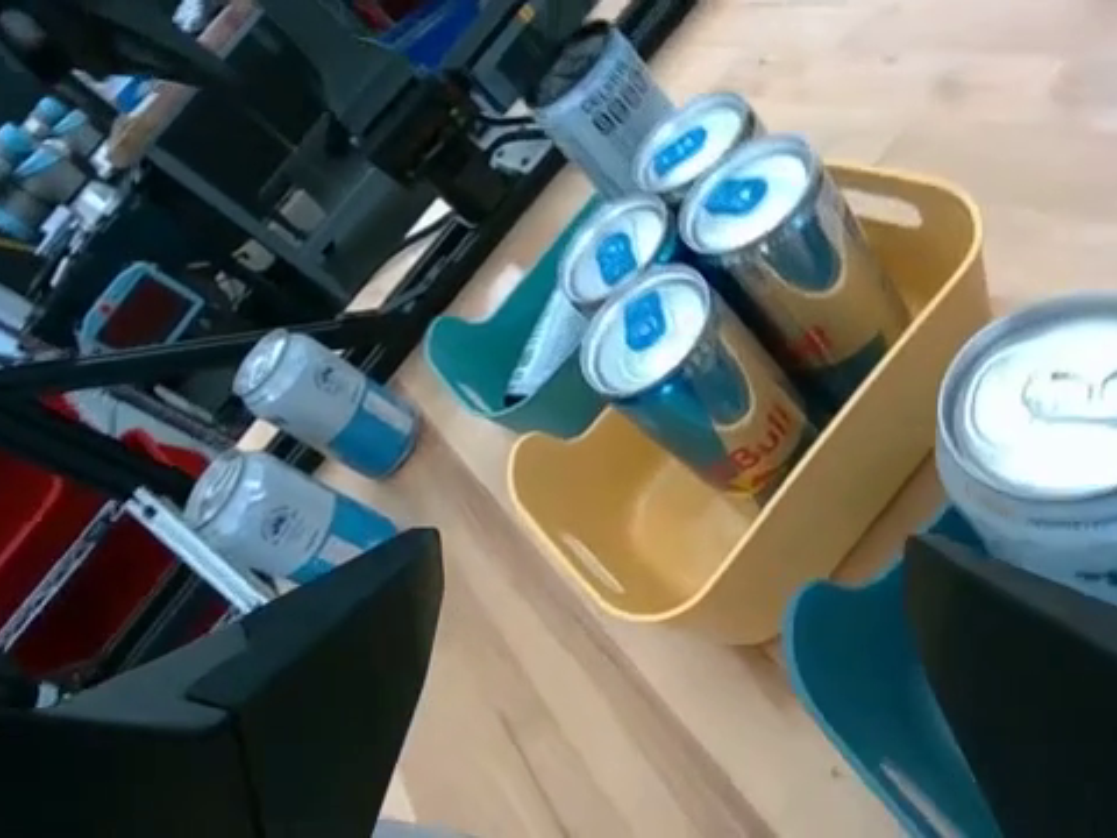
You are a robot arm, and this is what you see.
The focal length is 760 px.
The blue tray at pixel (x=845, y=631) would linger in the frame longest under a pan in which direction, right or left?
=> Right.
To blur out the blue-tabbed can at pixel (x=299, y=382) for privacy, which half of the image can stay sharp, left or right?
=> Right.
